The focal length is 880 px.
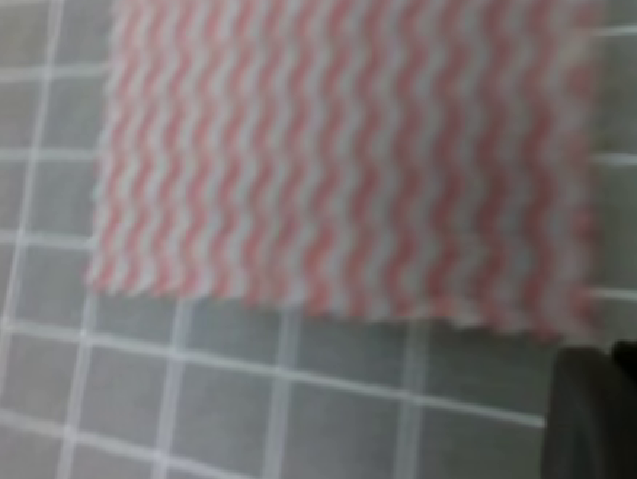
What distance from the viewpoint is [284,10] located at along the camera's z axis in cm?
33.1

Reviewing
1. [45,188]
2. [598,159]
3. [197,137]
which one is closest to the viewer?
[598,159]

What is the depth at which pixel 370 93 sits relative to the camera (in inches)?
12.08

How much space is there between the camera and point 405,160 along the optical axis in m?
0.296

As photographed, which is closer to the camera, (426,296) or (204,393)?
(426,296)

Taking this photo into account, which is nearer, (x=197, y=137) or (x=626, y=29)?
(x=626, y=29)

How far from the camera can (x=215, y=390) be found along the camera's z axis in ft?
1.052

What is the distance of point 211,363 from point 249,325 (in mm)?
21

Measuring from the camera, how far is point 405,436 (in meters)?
0.283

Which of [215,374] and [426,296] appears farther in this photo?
[215,374]

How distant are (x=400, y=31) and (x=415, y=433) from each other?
5.28 inches

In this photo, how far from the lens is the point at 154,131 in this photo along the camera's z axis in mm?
354

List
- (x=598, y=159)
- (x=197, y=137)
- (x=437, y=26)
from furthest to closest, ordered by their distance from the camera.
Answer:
(x=197, y=137), (x=437, y=26), (x=598, y=159)

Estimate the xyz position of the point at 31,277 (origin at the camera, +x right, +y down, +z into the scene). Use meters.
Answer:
(-0.124, 0.016, 0.378)

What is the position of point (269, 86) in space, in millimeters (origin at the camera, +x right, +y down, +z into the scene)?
(-18, -57, 329)

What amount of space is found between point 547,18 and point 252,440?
0.558 feet

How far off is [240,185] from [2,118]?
146 mm

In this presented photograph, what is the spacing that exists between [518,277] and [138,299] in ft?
0.496

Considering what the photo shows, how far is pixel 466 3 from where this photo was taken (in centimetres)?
29.4

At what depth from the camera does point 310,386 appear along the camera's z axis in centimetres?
30.2

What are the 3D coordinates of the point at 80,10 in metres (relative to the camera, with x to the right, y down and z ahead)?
(-0.106, -0.102, 0.390)

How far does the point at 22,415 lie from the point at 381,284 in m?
0.172

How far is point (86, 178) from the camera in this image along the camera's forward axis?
14.60 inches
